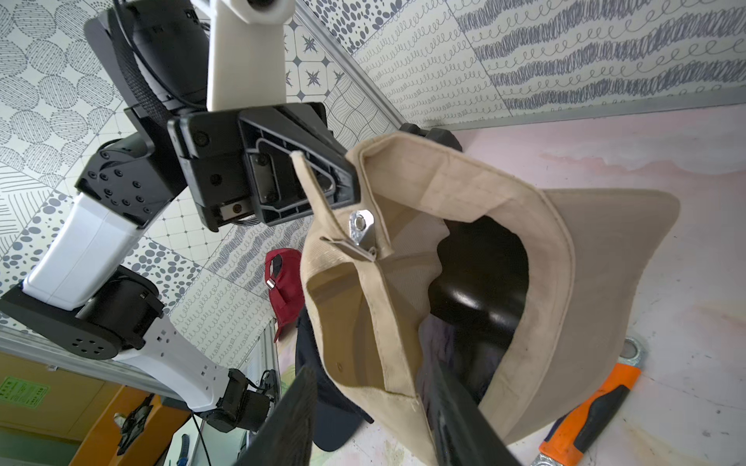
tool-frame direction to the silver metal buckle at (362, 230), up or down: Up.
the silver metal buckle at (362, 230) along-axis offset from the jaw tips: 4.9 cm.
